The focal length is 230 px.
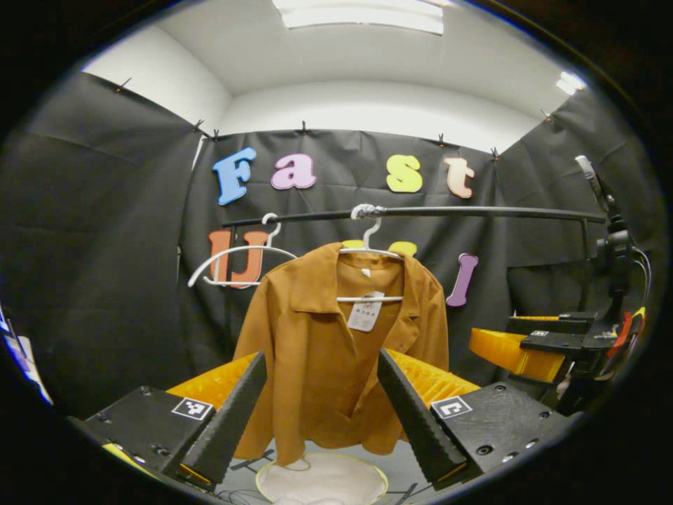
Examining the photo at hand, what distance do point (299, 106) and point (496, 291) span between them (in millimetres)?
1928

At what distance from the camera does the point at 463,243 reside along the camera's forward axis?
914mm

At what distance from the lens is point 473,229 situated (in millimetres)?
909

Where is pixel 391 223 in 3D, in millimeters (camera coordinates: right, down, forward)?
(235, -141, 943)

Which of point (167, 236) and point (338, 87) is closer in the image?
point (167, 236)

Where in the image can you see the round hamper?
(325, 480)

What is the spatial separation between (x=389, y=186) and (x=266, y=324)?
34.07 inches

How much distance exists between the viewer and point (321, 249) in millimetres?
366

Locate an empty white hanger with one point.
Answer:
(249, 248)

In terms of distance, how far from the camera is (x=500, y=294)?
0.813 meters

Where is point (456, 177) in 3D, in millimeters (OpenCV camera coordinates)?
(579, -415, 929)

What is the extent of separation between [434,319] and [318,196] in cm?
78.8

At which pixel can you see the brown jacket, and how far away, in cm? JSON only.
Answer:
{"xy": [335, 351], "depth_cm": 34.7}

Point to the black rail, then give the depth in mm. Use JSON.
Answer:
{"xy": [437, 212], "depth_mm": 325}

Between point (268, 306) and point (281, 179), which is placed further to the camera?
point (281, 179)

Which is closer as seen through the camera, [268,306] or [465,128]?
[268,306]

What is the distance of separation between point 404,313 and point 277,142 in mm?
1105

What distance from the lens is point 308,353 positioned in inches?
13.41

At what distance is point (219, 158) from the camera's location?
3.314 feet

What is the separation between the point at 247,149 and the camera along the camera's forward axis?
100.4cm

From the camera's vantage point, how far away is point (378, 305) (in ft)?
1.298
